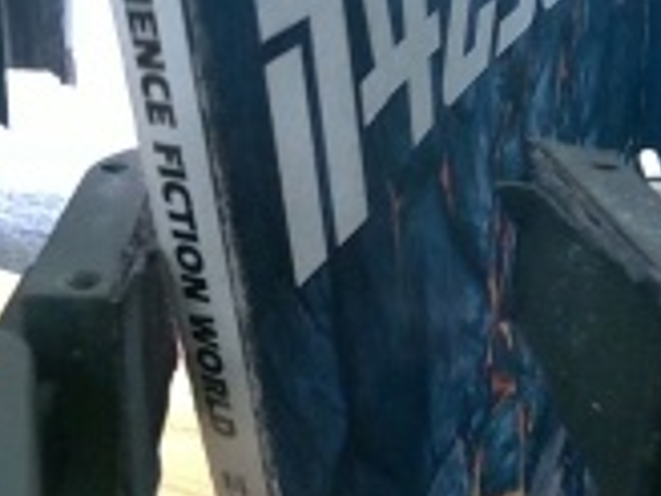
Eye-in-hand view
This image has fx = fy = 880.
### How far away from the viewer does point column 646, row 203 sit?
9.2 centimeters

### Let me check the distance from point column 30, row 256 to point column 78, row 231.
141.5 centimeters

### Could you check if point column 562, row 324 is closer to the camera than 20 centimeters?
yes

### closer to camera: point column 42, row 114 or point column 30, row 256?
point column 30, row 256

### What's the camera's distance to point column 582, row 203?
9.6 centimeters

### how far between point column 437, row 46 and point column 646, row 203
2.8 centimeters

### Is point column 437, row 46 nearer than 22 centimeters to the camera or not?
yes

